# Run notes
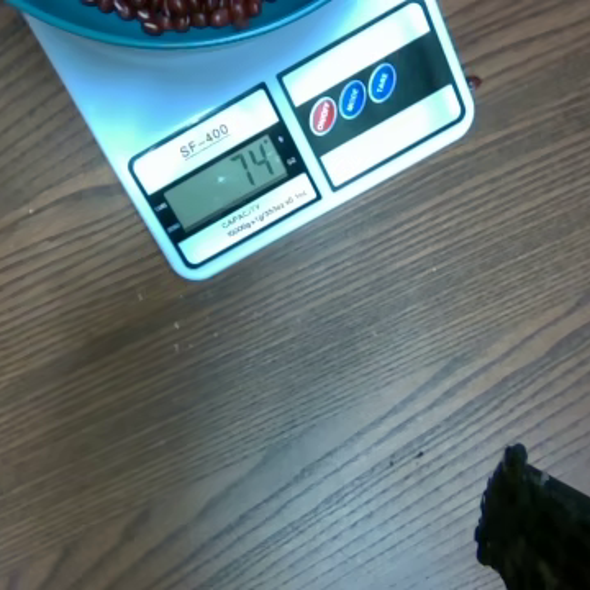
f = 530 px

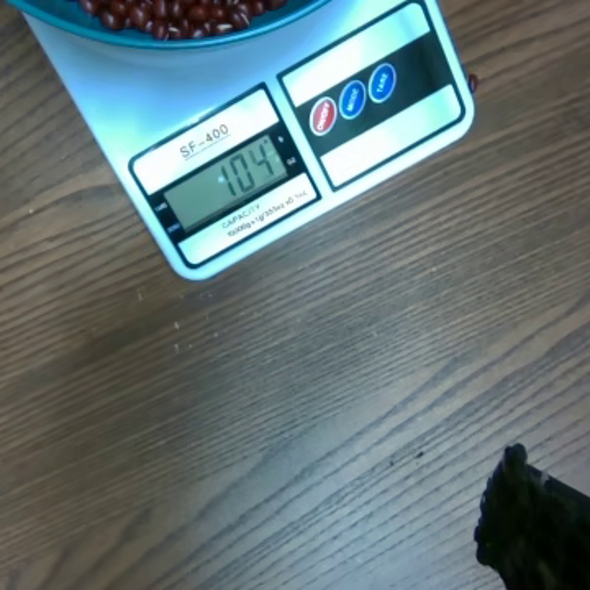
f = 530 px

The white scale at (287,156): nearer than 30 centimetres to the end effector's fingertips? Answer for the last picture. yes
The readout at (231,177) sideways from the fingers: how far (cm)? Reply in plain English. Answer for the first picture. Seen from the wrist camera, the readout at (231,177) is offset from the fingertips by 0.4 centimetres to the left.
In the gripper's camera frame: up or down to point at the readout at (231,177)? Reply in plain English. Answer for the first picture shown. Going by the hand-eye camera, the hand must shift toward the readout at (231,177) up.
